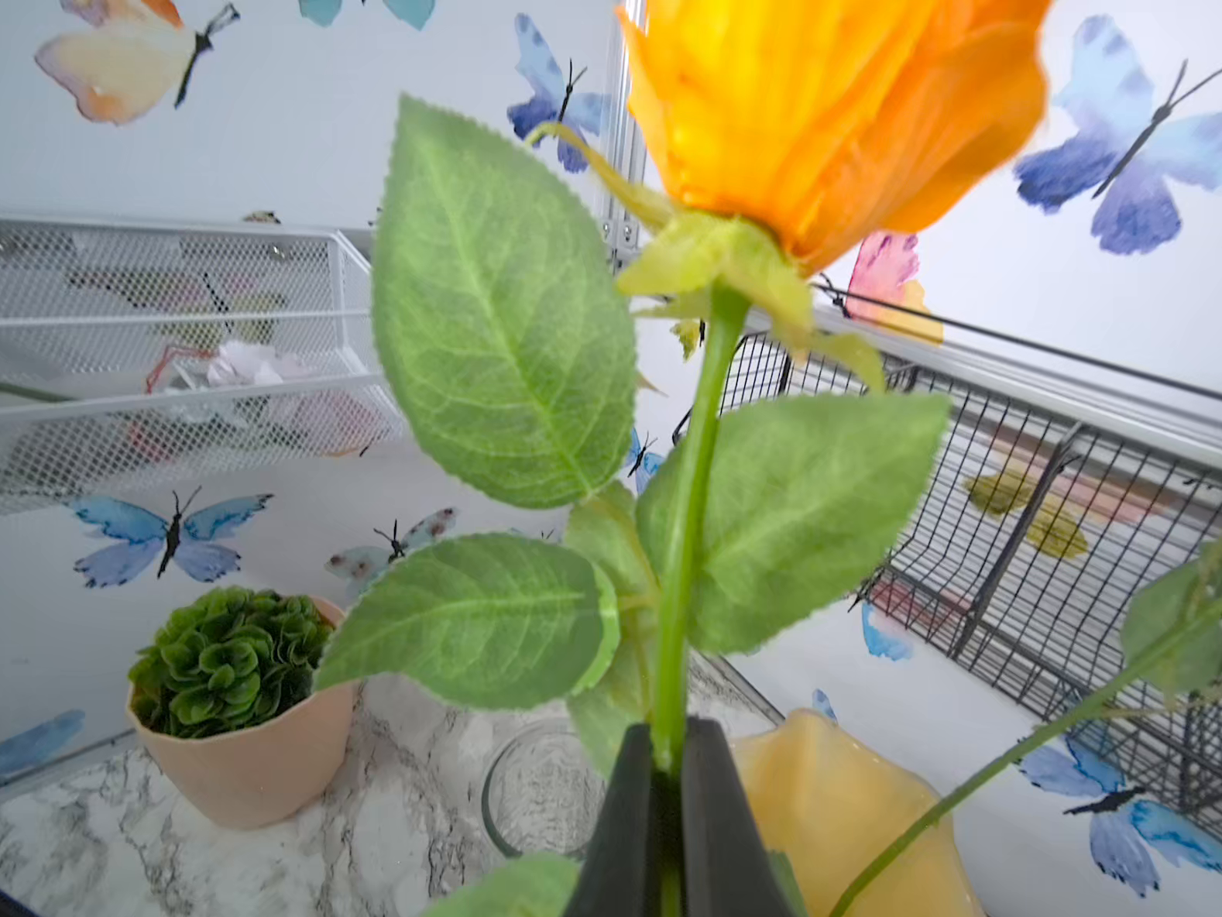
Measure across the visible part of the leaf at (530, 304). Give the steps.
Real size ≈ 3.6 cm
Opposite edges: (373, 298), (627, 308)
Size in pixels = √((627 - 373)² + (308 - 298)²) = 254 px
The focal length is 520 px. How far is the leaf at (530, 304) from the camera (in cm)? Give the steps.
Distance from the camera = focal length · real size / size in pixels = 520 · 3.6 / 254 = 7.4 cm
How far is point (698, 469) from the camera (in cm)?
8.1
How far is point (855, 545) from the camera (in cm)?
7.5
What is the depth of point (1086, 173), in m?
0.341
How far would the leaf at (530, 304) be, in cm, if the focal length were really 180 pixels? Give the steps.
Distance from the camera = focal length · real size / size in pixels = 180 · 3.6 / 254 = 2.6 cm
